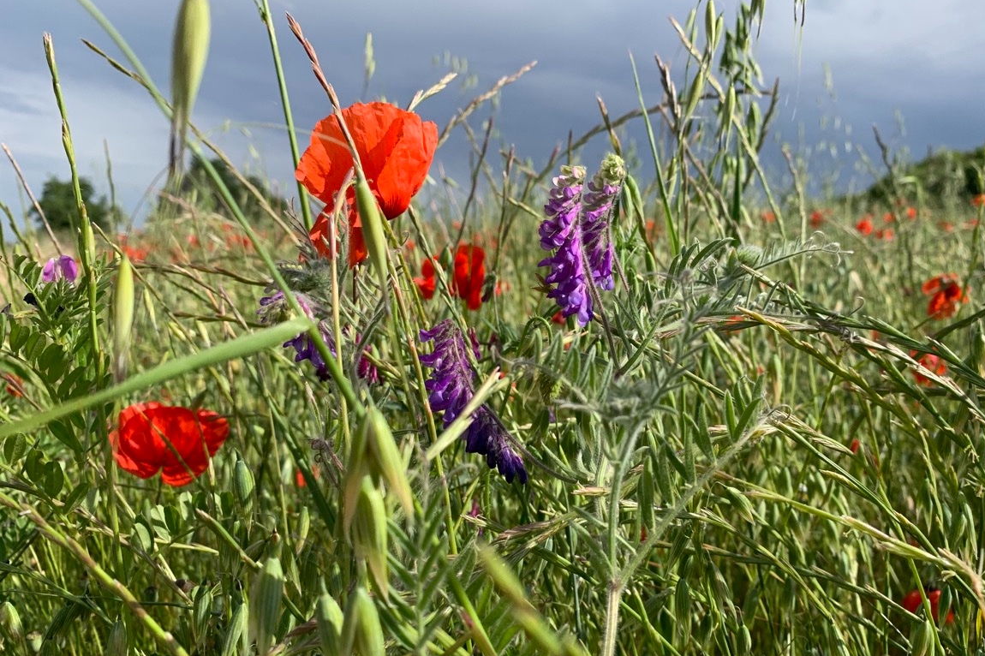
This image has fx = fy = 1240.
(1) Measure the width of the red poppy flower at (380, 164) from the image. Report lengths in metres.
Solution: 0.064 metres wide.
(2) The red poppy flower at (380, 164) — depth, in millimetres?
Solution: Roughly 490 millimetres.
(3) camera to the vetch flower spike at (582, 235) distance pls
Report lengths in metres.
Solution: Close to 0.474 metres.
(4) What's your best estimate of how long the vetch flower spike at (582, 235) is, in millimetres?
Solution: About 63 millimetres, I think.
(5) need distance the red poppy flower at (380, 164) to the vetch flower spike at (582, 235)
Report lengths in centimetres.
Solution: ~8.6 centimetres
